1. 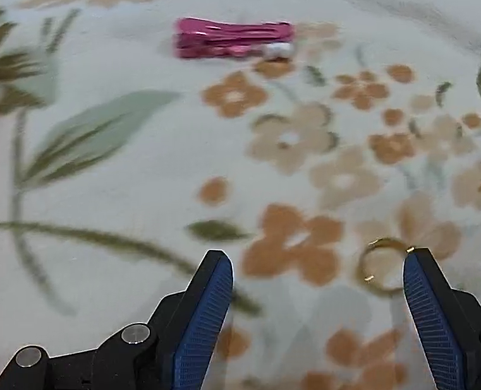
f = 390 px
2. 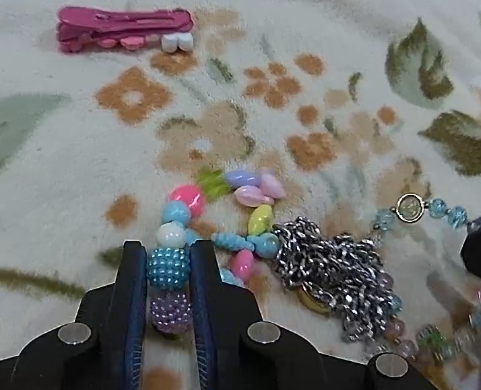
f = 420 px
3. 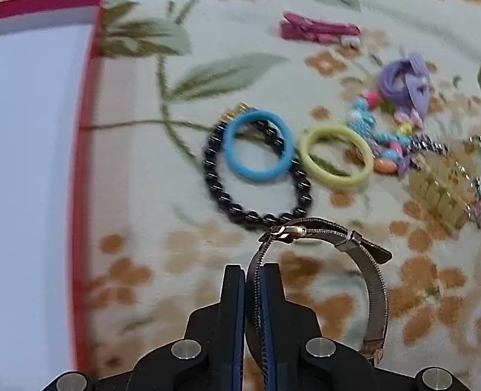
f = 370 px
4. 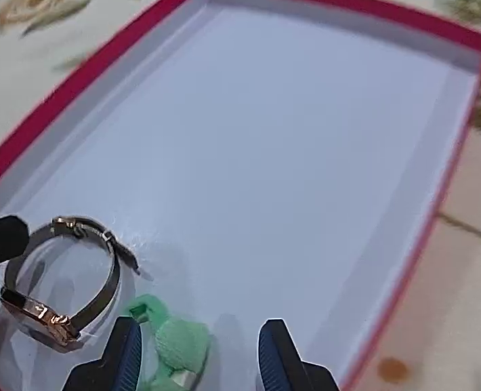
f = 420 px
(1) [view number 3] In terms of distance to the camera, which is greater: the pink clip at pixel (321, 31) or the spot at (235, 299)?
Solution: The pink clip at pixel (321, 31).
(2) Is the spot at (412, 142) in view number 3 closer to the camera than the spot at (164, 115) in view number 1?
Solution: No.
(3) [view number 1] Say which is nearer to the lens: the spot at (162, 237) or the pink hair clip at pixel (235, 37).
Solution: The spot at (162, 237).
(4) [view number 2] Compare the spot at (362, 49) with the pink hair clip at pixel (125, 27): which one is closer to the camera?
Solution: The pink hair clip at pixel (125, 27).
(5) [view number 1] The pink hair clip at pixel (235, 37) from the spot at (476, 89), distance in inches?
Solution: 5.2 in.
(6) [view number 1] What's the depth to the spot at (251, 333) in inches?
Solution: 5.1 in.
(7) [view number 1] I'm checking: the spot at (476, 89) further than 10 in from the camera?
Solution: No.
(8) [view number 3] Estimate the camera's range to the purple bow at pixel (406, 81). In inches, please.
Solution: 8.0 in.
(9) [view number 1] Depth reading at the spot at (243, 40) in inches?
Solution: 7.1 in.
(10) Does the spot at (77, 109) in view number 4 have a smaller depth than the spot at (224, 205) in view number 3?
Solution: No.
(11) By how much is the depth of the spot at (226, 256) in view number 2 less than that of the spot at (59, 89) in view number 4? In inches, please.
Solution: 3.4 in.
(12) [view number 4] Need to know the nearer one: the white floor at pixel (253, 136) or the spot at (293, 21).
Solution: The white floor at pixel (253, 136).
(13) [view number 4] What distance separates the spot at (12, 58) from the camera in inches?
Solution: 14.7 in.
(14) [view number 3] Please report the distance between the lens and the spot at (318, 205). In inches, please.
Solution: 6.9 in.
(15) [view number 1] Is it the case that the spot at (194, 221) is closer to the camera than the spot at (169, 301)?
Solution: No.
